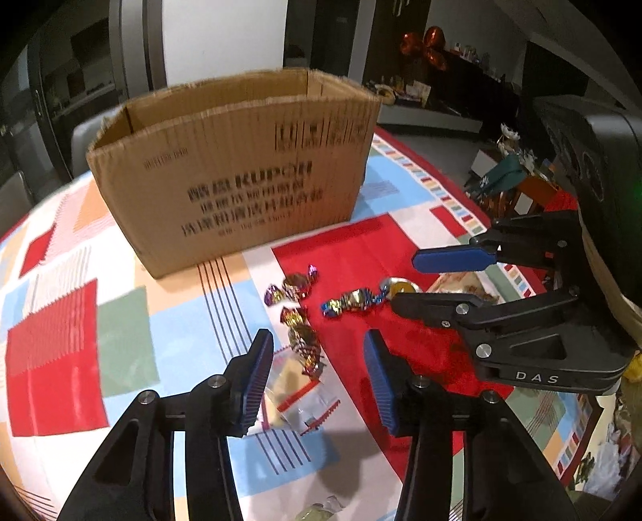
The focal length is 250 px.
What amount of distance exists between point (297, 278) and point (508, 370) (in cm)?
17.9

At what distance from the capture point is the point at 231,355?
0.610 feet

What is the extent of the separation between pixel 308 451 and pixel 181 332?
14.5 cm

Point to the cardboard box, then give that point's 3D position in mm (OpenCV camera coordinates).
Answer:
(236, 168), at (-60, -77, 164)

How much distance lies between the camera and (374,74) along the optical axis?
5.856ft

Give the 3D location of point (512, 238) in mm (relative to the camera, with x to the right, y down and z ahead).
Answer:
(121, -21, 118)

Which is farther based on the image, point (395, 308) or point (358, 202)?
point (358, 202)

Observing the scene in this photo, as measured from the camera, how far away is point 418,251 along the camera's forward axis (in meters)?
0.161

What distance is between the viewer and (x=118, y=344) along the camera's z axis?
0.562 feet

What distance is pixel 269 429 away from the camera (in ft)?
0.510

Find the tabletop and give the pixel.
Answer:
(60, 320)

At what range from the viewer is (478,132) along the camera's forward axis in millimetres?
2564

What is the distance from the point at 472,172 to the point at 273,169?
2104mm

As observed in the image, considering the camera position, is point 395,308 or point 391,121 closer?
point 395,308

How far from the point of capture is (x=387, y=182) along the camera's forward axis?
348mm

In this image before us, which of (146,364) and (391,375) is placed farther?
(146,364)

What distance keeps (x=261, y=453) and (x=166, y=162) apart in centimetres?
21.7

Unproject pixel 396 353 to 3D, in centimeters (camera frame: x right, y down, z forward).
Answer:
(6.9, 7.1, 20.0)

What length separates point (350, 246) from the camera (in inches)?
10.46
